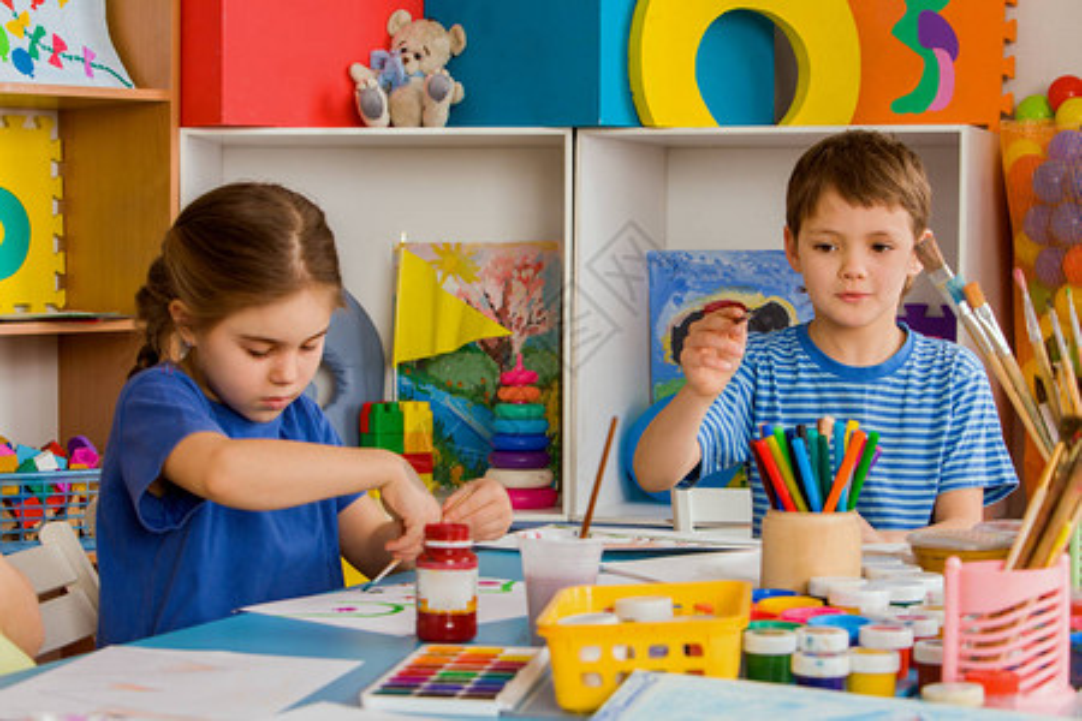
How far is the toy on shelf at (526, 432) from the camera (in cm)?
320.0
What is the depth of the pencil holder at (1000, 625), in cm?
161.6
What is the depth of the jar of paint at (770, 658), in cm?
162.4
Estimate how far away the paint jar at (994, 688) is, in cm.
159.8
